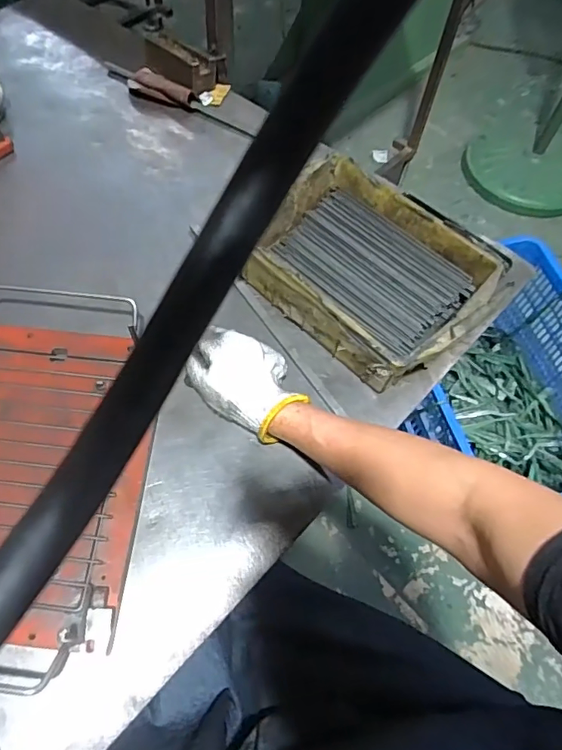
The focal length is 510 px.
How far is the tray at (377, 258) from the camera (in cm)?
56.5
